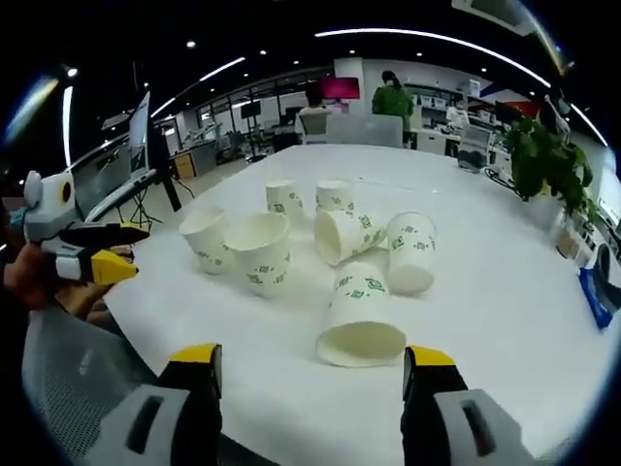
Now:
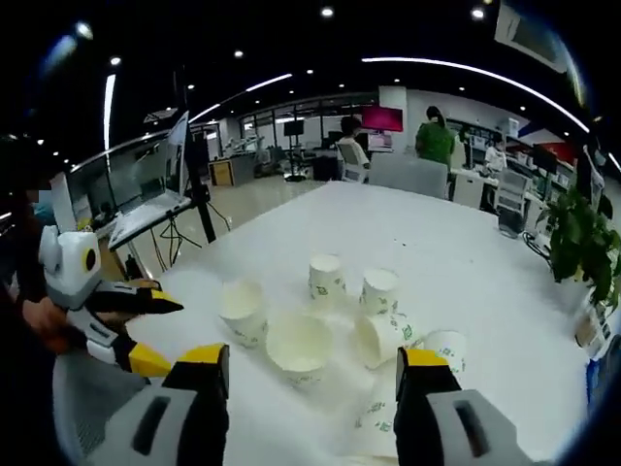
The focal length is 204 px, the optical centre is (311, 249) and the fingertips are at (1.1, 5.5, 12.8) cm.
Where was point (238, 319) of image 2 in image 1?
[198, 233]
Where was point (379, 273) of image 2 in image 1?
[333, 181]
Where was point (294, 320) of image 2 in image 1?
[250, 219]
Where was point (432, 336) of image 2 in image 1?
[392, 223]
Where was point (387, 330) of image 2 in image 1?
[342, 218]
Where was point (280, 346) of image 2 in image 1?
[235, 237]
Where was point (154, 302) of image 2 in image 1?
[122, 231]
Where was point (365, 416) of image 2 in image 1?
[334, 296]
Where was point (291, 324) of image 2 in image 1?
[247, 221]
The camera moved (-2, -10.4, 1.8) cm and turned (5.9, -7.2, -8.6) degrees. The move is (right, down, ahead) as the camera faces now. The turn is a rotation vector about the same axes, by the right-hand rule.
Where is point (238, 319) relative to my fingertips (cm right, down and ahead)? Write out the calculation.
Match in image 1: (198, 233)
Lens distortion: too large to triangulate
Depth ≈ 23.4 cm
Right of the camera ≈ -9.3 cm
Down from the camera ≈ 8.8 cm
Offset = (right, down, depth) - fingertips = (-9.3, 8.8, 23.4) - (1.1, 5.5, 12.8) = (-10.4, 3.3, 10.6) cm
Between the fingers? no
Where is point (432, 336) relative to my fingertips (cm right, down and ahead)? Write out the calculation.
Match in image 1: (392, 223)
Lens distortion: too large to triangulate
Depth ≈ 21.5 cm
Right of the camera ≈ 15.7 cm
Down from the camera ≈ 11.3 cm
Offset = (right, down, depth) - fingertips = (15.7, 11.3, 21.5) - (1.1, 5.5, 12.8) = (14.6, 5.8, 8.7) cm
Between the fingers? no
